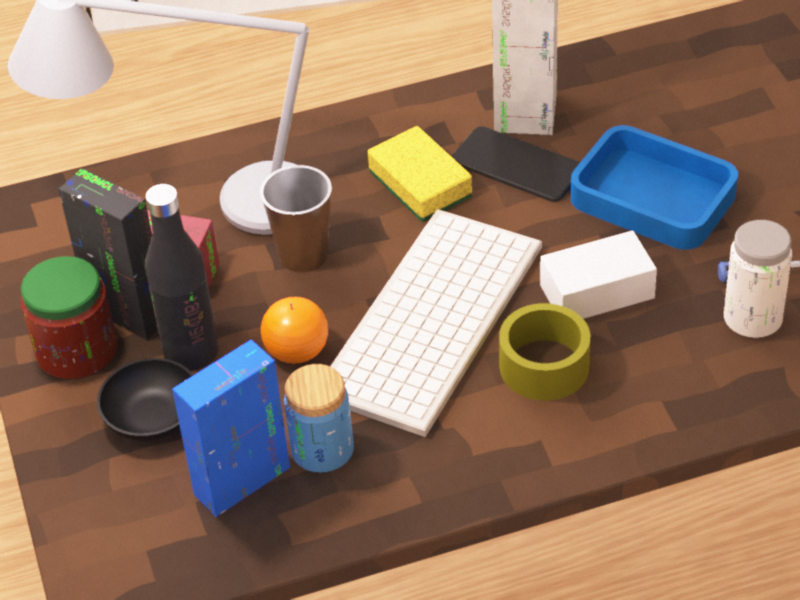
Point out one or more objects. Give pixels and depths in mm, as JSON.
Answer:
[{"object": "phone", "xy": [516, 163], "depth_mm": 2226}, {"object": "jar", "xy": [318, 418], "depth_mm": 1870}]

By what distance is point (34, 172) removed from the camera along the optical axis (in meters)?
3.480

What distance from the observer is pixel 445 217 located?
2156mm

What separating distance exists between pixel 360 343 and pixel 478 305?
0.452 ft

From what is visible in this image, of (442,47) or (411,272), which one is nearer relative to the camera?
(411,272)

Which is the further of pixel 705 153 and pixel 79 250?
pixel 705 153

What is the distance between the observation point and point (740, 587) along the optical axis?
9.125ft

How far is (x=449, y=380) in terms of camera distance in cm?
199.1

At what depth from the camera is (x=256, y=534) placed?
188.3cm

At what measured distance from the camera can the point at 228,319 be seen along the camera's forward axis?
82.14 inches

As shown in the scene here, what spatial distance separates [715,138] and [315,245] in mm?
508

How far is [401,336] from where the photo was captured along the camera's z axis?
2.035 m

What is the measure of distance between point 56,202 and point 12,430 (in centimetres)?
34.6

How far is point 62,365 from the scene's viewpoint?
2015 millimetres

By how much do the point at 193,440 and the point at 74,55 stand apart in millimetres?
450

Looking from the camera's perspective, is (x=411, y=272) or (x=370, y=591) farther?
(x=370, y=591)

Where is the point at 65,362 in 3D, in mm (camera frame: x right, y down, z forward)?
(-354, 66, 2011)

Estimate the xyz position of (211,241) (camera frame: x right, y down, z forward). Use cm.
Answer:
(-20.9, -6.5, 210.6)
